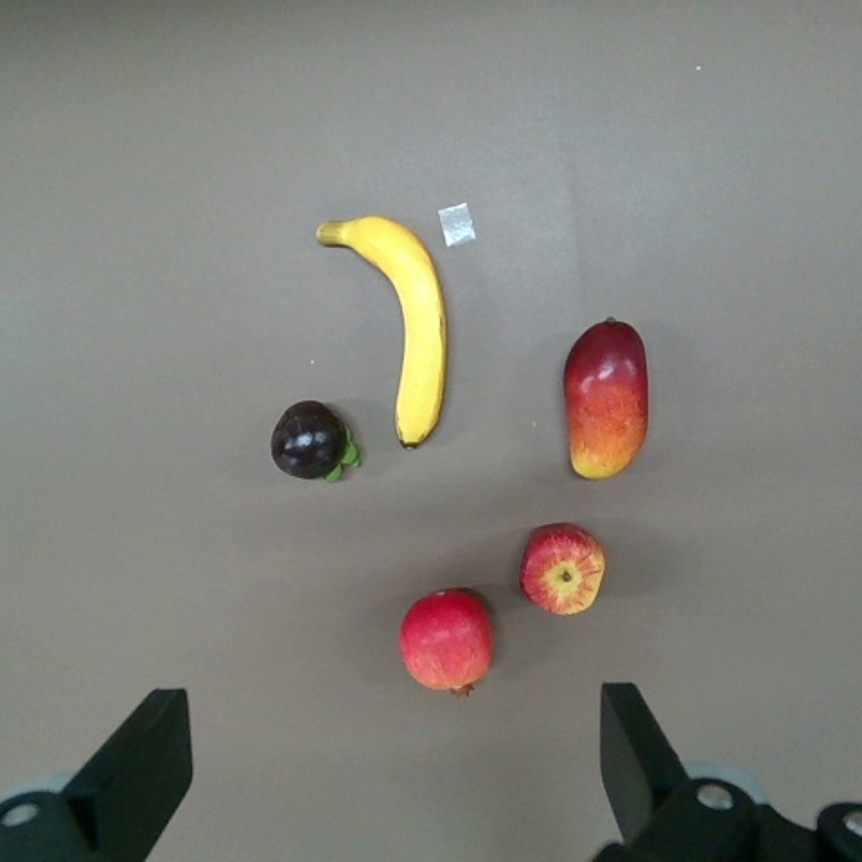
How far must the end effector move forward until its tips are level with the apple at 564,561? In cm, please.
That'd be 36.2 centimetres.
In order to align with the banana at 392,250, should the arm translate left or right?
The banana at 392,250? left.
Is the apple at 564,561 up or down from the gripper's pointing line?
It's down.
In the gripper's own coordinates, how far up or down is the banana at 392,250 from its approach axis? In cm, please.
Move the gripper 17.3 centimetres up.
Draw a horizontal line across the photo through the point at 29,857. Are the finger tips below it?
No.
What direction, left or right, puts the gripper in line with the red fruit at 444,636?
Should be right.
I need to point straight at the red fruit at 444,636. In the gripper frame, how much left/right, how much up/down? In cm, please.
Move 1.0 centimetres right and 12.6 centimetres down.
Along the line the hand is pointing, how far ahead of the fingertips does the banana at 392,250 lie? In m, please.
About 0.385 metres.
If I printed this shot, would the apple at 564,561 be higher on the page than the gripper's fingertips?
Yes.
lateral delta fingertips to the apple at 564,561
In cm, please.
For the apple at 564,561: 10.2 centimetres right.
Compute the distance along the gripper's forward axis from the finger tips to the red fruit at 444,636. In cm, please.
Roughly 37.1 centimetres ahead of the tips.
